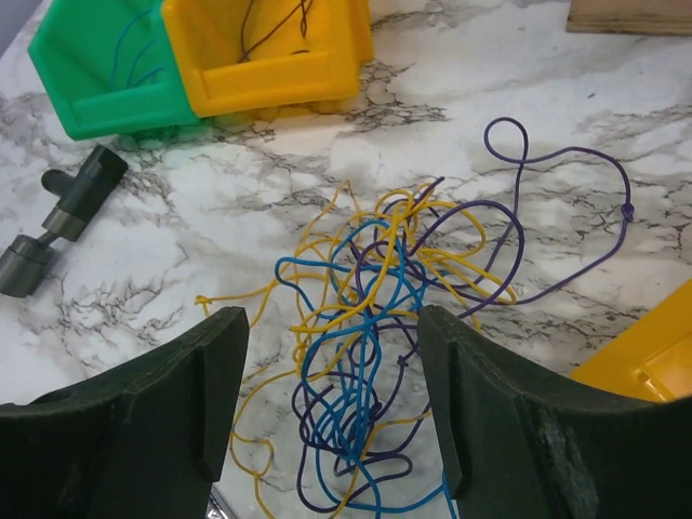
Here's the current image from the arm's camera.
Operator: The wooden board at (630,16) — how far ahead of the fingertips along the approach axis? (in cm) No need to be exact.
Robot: 18 centimetres
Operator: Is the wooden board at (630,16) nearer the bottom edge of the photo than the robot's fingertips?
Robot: no
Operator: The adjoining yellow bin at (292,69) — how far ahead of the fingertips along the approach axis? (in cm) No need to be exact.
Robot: 18 centimetres
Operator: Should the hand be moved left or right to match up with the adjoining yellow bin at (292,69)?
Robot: left
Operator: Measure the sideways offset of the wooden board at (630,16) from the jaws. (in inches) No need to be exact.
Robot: 7 inches to the right
